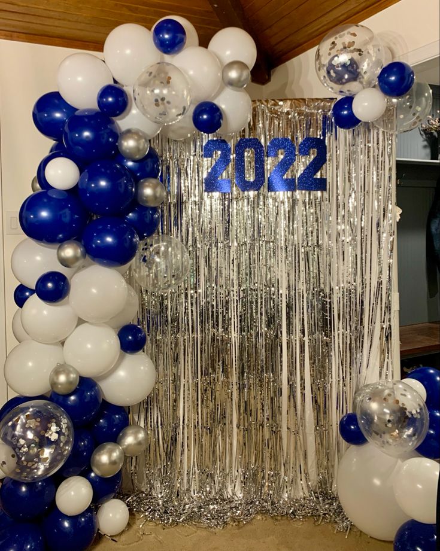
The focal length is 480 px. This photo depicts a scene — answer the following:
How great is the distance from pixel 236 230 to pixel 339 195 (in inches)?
19.4

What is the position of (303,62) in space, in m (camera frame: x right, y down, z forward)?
(0.45, -1.16, 2.63)

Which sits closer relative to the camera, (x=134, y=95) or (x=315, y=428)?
(x=134, y=95)

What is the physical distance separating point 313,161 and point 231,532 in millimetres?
1717

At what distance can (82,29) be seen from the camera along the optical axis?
2.47 m

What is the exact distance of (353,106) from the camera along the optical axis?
6.45 feet

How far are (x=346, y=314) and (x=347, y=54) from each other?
1109mm

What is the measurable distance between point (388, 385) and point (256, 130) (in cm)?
124

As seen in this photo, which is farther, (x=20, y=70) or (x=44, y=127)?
(x=20, y=70)

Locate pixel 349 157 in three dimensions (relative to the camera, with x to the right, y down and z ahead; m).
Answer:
(0.59, -0.53, 2.19)

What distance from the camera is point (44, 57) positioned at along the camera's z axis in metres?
2.51

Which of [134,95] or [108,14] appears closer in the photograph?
[134,95]

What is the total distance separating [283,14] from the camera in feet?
8.12

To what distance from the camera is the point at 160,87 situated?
173 cm

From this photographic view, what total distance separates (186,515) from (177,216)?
4.54ft

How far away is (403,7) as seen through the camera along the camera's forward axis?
6.71 ft

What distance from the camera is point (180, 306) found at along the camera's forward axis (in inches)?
89.1

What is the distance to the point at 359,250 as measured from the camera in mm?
2215

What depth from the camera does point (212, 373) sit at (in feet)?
7.52

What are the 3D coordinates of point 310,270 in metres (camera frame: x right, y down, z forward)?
(0.42, -0.03, 2.24)

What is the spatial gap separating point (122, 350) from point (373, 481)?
3.71ft
